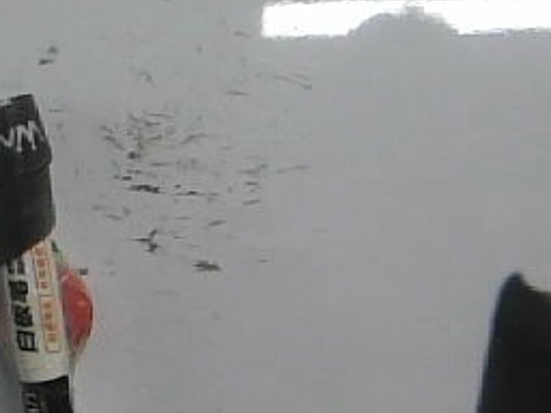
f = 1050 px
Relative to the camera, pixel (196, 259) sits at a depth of 33 centimetres.
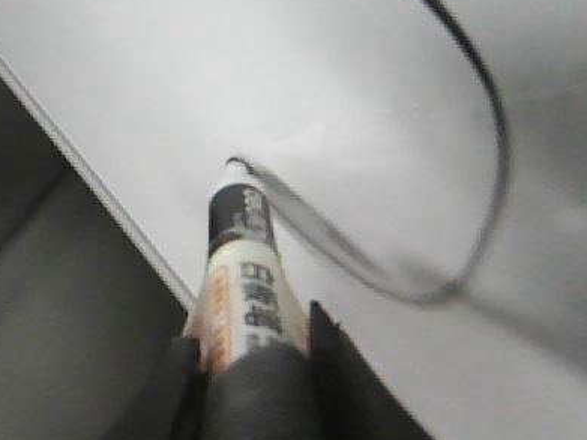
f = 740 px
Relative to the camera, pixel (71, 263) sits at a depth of 124 centimetres.
